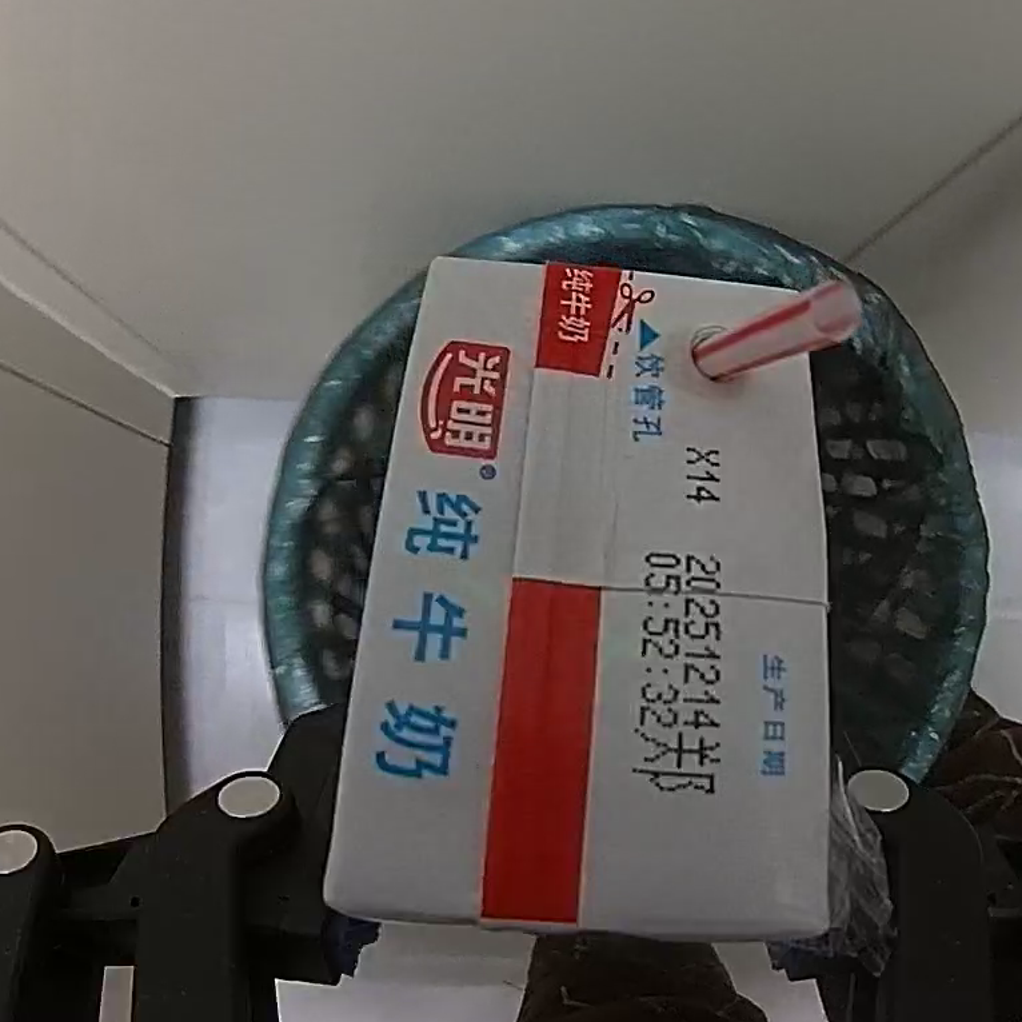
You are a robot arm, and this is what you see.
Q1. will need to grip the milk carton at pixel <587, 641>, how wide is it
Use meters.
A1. 0.039 m

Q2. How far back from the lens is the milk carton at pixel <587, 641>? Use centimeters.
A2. 6.5 cm

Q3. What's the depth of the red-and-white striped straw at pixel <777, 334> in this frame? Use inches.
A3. 2.7 in

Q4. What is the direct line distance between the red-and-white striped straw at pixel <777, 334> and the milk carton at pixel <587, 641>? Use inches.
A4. 1.2 in

